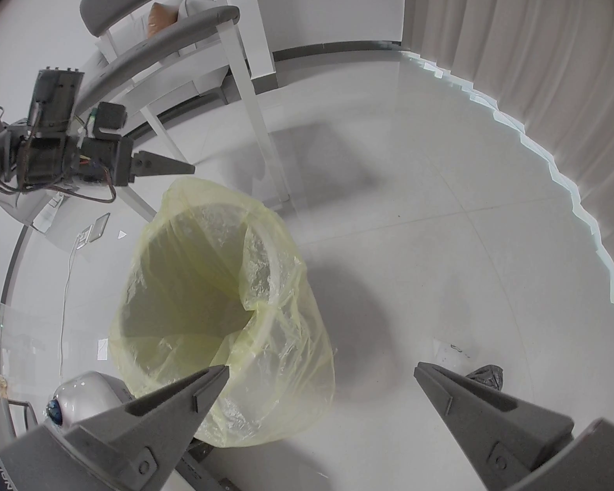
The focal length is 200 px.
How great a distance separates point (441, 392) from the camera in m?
0.058

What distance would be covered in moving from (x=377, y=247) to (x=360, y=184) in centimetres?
20.0

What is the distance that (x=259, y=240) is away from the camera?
0.207 meters

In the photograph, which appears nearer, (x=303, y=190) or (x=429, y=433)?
(x=429, y=433)

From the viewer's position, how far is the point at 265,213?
0.225 m

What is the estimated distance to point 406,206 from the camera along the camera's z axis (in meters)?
0.486

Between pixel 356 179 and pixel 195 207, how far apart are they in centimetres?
44.2

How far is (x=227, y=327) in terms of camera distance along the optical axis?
37.6cm

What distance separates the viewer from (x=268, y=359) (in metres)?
0.153

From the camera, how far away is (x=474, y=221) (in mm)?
438

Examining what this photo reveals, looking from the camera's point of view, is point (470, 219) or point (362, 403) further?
point (470, 219)

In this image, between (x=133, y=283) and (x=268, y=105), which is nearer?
(x=133, y=283)

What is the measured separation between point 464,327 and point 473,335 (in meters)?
0.029

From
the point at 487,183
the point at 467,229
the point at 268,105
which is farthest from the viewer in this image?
the point at 268,105

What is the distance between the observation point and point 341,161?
0.601 metres

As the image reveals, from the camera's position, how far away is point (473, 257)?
39.3 centimetres

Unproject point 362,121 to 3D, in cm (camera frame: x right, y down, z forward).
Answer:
(20.8, -48.6, 70.9)

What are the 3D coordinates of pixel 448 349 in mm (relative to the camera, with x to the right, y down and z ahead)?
(276, 197, 309)

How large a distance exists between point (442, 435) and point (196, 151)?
1.204 m

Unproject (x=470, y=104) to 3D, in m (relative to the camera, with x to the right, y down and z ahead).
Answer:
(0.839, -0.775, 0.764)

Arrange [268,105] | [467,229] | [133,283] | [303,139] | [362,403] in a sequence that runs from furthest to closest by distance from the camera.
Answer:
1. [268,105]
2. [303,139]
3. [467,229]
4. [362,403]
5. [133,283]

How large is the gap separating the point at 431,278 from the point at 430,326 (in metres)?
0.104

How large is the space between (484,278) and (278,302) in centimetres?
47.6
